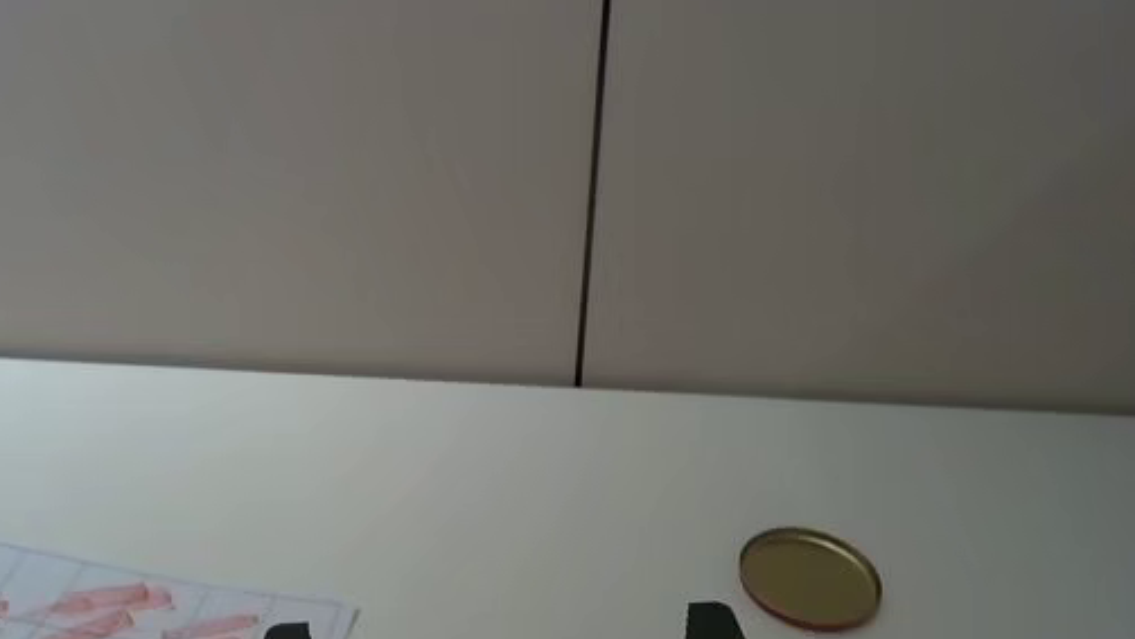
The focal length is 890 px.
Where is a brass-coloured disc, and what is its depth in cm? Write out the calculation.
Position in the image: (802, 574)
Edges: (740, 555), (879, 601)
Size in the image = sqrt((879 - 740)**2 + (601 - 555)**2) = 146 px
Real size ~ 6.6 cm
Distance = focal length * real size / size in the image = 890 * 6.6 / 146 = 40.2 cm
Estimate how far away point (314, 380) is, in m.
0.558
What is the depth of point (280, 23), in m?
0.450
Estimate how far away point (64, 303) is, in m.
0.558
